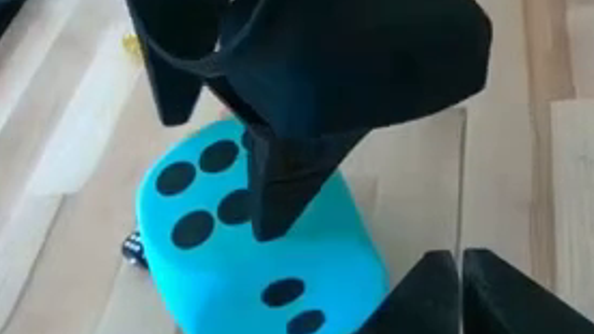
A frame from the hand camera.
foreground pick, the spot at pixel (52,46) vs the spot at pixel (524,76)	the spot at pixel (524,76)
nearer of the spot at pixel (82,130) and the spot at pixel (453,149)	the spot at pixel (453,149)
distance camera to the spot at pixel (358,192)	35.7 cm
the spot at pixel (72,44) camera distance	52.5 cm
